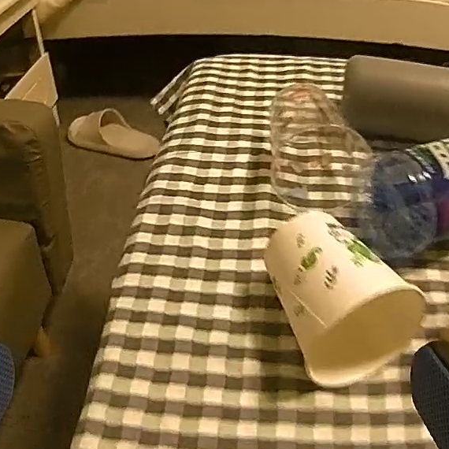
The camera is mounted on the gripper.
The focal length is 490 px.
toward the slipper, the camera-relative depth direction for the white paper cup: farther
Relative to the slipper, the white paper cup is on the right in the image.
The vertical direction in the picture that takes the white paper cup to the slipper is up.
